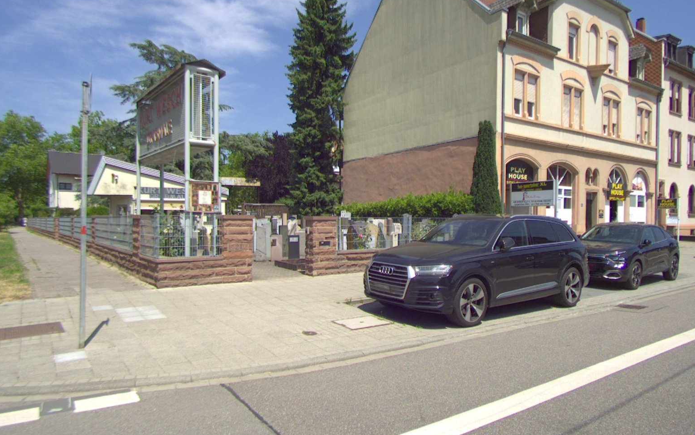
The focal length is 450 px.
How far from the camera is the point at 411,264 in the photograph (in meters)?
6.76

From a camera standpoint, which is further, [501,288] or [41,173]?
[41,173]

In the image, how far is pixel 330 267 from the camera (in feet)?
36.3

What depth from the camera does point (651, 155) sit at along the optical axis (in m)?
28.2

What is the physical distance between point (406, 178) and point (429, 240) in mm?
16942

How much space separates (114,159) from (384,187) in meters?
14.8

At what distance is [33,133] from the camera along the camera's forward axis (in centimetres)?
7547

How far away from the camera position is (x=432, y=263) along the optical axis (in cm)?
668

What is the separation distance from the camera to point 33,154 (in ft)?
241

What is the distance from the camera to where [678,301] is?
9091 millimetres

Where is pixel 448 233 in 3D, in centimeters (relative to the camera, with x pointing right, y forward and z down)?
(183, 813, 28)

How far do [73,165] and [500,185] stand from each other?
64463 mm

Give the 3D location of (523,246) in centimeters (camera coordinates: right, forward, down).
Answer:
(300, 767, 48)

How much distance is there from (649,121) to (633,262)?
22627mm

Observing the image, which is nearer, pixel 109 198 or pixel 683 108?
pixel 109 198

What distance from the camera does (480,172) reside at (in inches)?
765

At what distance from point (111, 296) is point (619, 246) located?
439 inches

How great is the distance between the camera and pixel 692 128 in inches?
1251

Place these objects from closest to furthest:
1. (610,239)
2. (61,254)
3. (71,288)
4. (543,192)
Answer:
(71,288) < (610,239) < (61,254) < (543,192)

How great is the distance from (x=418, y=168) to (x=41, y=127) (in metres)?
77.8

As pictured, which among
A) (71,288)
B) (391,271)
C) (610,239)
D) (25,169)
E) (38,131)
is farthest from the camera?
(38,131)

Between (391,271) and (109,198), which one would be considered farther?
(109,198)

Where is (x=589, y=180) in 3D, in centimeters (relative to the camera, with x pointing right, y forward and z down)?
(1323, 2475, -195)
